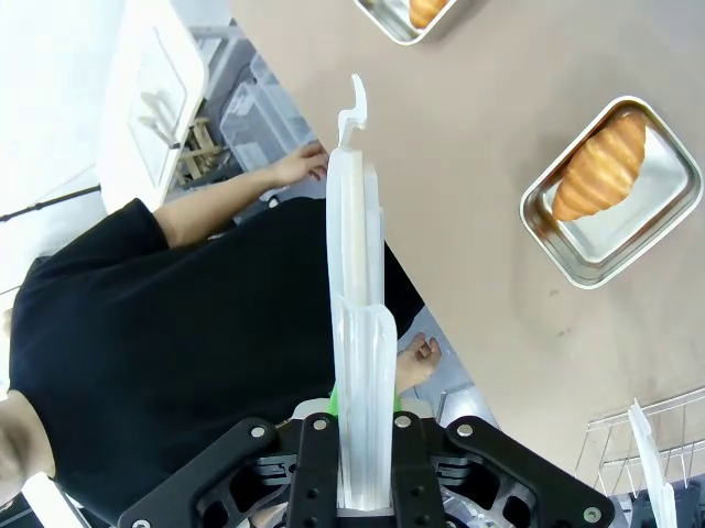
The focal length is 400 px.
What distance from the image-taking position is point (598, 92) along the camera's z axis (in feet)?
1.099

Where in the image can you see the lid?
[358,309]

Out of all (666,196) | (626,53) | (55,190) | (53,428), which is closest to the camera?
(626,53)

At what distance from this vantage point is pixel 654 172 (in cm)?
32.2

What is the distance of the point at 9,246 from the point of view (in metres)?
1.904

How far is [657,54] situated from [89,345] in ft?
2.417

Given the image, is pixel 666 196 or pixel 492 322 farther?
pixel 492 322

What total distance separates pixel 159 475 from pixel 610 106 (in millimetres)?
649

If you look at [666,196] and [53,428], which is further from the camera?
[53,428]

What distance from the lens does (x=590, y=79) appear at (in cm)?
33.5

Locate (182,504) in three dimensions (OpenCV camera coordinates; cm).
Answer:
(-3.8, 5.3, 7.2)

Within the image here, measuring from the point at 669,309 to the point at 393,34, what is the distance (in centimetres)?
45.2

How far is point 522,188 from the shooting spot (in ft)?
1.423

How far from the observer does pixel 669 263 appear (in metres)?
0.341

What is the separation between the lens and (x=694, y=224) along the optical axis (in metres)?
0.308

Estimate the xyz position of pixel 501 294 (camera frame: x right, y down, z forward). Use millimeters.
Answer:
(198, 37, 501)

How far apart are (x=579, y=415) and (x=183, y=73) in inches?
40.91

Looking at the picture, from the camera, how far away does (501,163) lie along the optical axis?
0.440 metres
